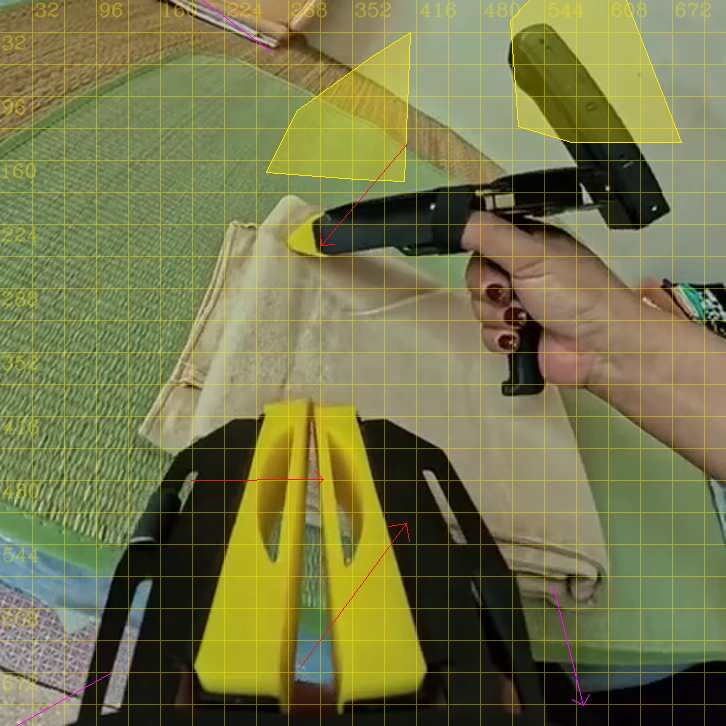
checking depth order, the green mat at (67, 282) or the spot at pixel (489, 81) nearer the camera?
The green mat at (67, 282).
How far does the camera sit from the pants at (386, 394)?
37.8 cm.
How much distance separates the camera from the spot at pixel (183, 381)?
30.6 cm.
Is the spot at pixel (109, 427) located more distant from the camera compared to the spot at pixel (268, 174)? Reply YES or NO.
NO.
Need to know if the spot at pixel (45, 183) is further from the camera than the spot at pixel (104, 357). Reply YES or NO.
YES.
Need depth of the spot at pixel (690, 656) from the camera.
51.3 cm.
